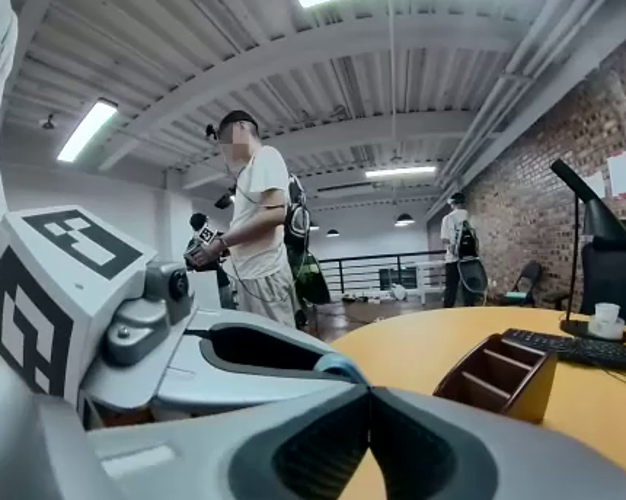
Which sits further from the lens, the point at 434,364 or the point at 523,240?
the point at 523,240

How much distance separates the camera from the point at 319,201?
about 16.6 ft

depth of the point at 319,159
about 14.0 ft

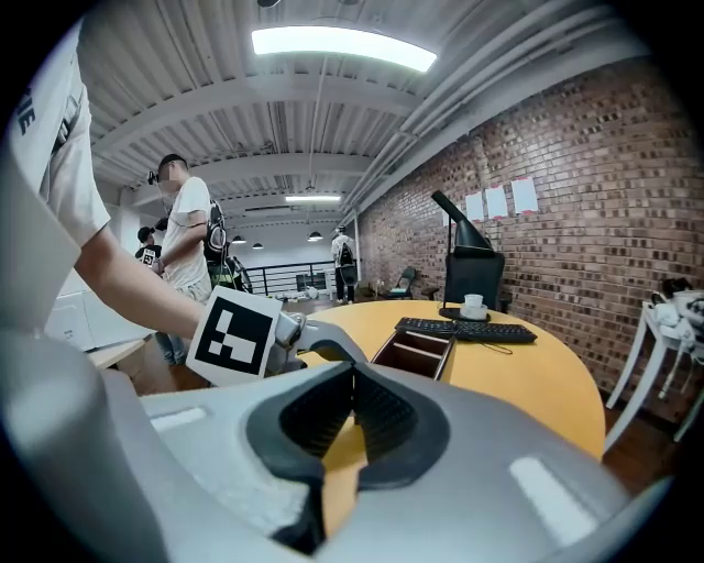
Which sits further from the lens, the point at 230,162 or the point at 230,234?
the point at 230,234

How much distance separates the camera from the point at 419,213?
about 7.9 ft

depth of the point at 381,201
about 11.8 ft

